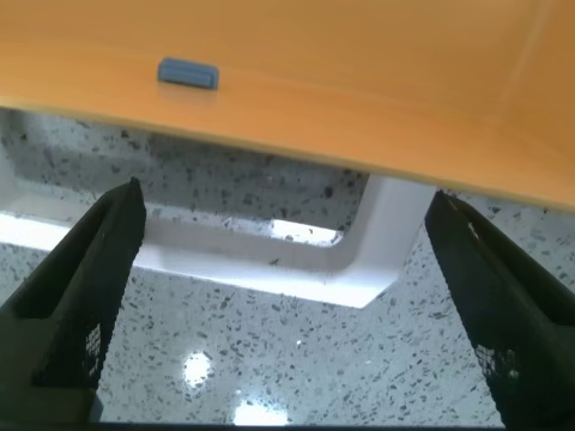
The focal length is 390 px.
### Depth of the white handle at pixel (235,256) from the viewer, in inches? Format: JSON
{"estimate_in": 4.7}

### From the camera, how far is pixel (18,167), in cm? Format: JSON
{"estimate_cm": 14.2}

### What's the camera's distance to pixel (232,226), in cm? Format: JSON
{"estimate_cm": 15.3}

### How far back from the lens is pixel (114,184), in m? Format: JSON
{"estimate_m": 0.145}

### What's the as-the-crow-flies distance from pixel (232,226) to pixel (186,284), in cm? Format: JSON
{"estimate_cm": 3.6}

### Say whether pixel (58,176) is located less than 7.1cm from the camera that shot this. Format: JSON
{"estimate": false}

